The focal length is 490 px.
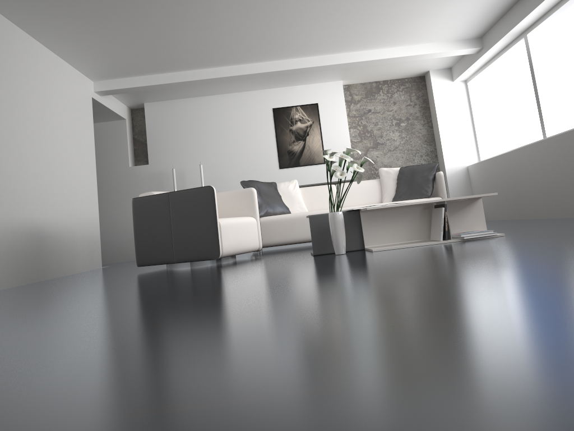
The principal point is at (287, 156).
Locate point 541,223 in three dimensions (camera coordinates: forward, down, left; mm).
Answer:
(4800, 650, -2472)

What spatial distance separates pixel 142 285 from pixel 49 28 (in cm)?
333

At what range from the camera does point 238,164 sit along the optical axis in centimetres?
791

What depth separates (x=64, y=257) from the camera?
5329 millimetres

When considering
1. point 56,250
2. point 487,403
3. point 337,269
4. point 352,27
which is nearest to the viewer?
point 487,403

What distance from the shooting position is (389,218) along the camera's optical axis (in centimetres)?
384

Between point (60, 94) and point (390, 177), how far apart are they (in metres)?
4.00

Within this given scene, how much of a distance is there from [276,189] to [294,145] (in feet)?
7.15

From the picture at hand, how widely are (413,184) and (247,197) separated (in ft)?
6.80

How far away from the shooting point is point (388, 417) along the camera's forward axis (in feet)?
1.99

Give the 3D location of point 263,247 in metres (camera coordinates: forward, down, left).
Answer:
(5.32, 0.98, 0.25)

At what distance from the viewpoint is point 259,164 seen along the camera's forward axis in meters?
7.91

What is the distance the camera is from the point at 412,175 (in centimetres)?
579

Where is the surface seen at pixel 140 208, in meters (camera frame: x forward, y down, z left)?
(4.39, 0.46, 1.30)

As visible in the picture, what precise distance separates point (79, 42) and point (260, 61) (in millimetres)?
2308

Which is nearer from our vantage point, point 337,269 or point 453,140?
point 337,269

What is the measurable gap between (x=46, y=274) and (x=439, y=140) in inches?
234

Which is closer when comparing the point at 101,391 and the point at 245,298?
the point at 101,391

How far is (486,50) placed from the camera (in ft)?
22.0

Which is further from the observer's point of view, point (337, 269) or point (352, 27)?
point (352, 27)

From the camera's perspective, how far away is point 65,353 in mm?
1220

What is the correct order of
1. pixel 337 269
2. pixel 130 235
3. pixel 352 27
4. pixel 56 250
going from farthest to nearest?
pixel 130 235 → pixel 352 27 → pixel 56 250 → pixel 337 269

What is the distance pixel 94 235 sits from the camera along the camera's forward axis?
244 inches
